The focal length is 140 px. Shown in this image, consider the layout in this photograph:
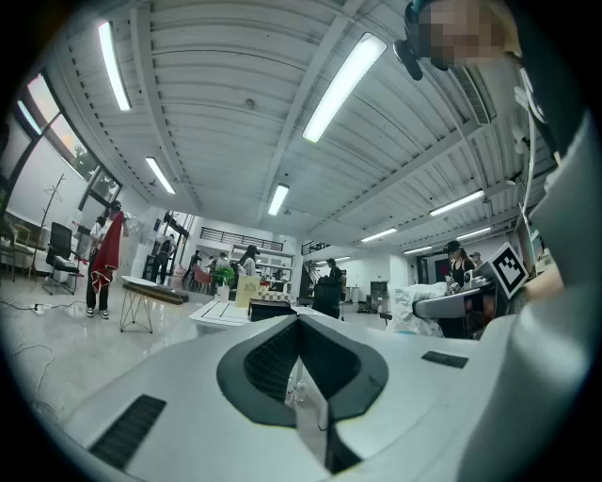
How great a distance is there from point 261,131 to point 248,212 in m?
2.83

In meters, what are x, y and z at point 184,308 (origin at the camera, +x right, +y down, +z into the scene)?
(-2.818, 1.659, 2.666)

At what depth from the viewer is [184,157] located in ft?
6.91

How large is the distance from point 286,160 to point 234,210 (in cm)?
270.7

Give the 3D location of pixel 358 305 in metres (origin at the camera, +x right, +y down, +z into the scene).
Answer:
(2.497, 2.874, 5.640)

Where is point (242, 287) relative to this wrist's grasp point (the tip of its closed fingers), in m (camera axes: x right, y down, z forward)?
(-0.427, 0.285, 0.823)

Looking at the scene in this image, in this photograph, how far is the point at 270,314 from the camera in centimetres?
66.5

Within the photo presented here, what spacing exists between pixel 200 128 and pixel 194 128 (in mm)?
123

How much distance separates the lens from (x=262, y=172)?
2606mm

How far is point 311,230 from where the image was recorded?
5.22 m

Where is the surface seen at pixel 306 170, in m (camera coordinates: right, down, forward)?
(0.085, -1.282, 2.488)

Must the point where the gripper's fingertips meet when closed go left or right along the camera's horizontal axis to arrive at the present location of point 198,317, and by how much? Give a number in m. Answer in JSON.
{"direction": "left", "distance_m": 0.463}

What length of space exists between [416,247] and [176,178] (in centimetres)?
854.0

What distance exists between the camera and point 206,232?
6.11 m

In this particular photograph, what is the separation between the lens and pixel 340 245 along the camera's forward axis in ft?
18.07

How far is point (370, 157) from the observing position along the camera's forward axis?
2015 millimetres

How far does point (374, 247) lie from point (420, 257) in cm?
250.8

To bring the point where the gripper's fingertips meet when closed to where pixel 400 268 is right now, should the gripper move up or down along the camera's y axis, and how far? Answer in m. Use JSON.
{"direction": "down", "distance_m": 1.198}

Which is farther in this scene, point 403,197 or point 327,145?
point 403,197

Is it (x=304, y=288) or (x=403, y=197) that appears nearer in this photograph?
(x=403, y=197)

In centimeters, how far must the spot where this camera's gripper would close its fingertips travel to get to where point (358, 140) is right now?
238.5

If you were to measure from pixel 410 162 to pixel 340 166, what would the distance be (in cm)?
123.5

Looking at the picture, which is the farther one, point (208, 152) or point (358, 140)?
point (208, 152)

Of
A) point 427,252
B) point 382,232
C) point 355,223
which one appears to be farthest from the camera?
point 427,252

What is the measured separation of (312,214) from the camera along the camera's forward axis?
396.3cm

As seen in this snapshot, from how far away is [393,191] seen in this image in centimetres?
267.8

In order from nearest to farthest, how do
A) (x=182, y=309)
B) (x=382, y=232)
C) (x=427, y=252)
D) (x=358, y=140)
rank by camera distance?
(x=358, y=140)
(x=182, y=309)
(x=382, y=232)
(x=427, y=252)
